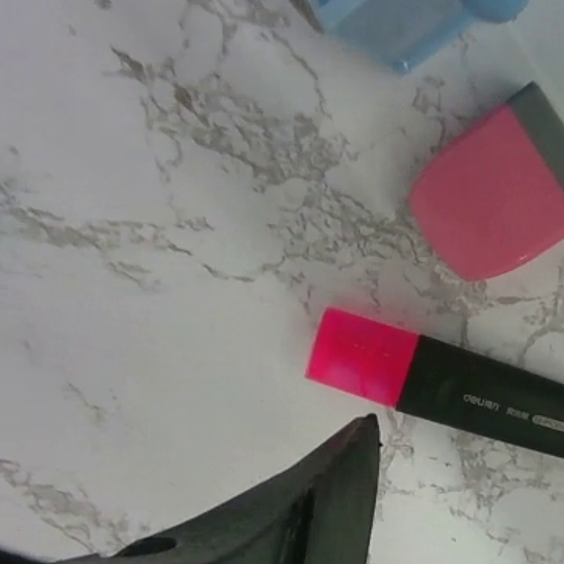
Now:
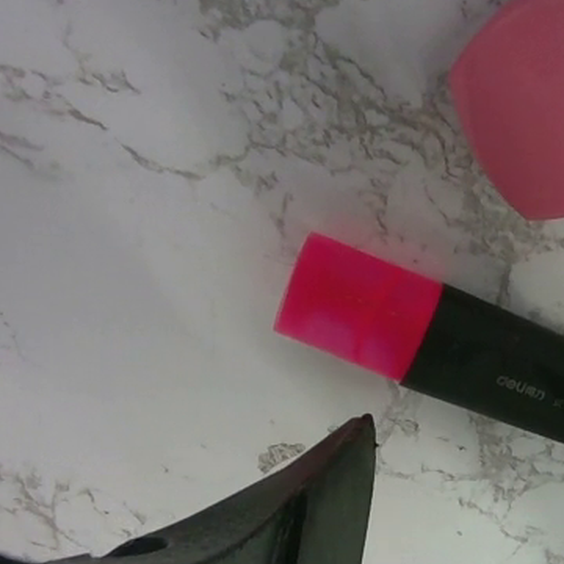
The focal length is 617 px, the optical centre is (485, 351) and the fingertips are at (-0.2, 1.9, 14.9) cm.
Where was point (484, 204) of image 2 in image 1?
[443, 279]
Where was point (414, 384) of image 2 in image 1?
[405, 408]
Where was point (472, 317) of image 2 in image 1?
[441, 353]
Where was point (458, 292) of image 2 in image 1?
[431, 339]
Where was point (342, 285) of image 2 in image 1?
[350, 339]
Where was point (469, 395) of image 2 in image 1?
[446, 413]
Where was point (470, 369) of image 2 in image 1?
[442, 391]
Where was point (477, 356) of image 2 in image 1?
[446, 381]
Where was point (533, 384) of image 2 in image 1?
[489, 398]
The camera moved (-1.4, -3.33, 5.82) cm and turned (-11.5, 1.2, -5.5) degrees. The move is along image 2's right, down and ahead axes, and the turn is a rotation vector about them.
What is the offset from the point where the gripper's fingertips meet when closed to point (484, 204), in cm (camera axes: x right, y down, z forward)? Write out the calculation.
Match in image 1: (443, 279)
Lens distortion: small
Without the rotation = (443, 279) rotated by (11.5, -1.2, 5.5) degrees = (441, 144)
Disparity in y = 144 - 204 = -60 px
Pixels from centre = 144 - 351 = -207 px
Depth = (focal length * move down - pixels from centre * move ahead) / disparity = (617 * (-3.33) - (-207) * 5.82) / (-60) = (-2054.61 - (-1204.74)) / (-60) = -849.87 / (-60) = 14.2 cm
Right of the camera = (x - centre x) * depth / focal length = (484 - 485) * 14.2 / 617 = 0.0 cm
Down from the camera = (y - centre y) * depth / focal length = (204 - 351) * 14.2 / 617 = -3.4 cm
From the fingertips = (right, down, depth) - fingertips = (0.0, -3.4, 14.2) - (-0.2, 1.9, 14.9) = (0.2, -5.3, -0.7) cm
Between the fingers? no
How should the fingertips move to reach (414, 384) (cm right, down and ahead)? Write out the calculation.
Match in image 1: (405, 408)
Lens distortion: small
Without the rotation = (405, 408) rotated by (11.5, -1.2, 5.5) degrees = (392, 275)
Disparity in y = 275 - 384 = -109 px
Pixels from centre = 275 - 351 = -76 px
Depth = (focal length * move down - pixels from centre * move ahead) / disparity = (617 * (-3.33) - (-76) * 5.82) / (-109) = (-2054.61 - (-442.32)) / (-109) = -1612.29 / (-109) = 14.8 cm
Right of the camera = (x - centre x) * depth / focal length = (414 - 485) * 14.8 / 617 = -1.7 cm
Down from the camera = (y - centre y) * depth / focal length = (384 - 351) * 14.8 / 617 = 0.8 cm
From the fingertips = (right, down, depth) - fingertips = (-1.7, 0.8, 14.8) - (-0.2, 1.9, 14.9) = (-1.5, -1.1, -0.1) cm
Between the fingers? maybe
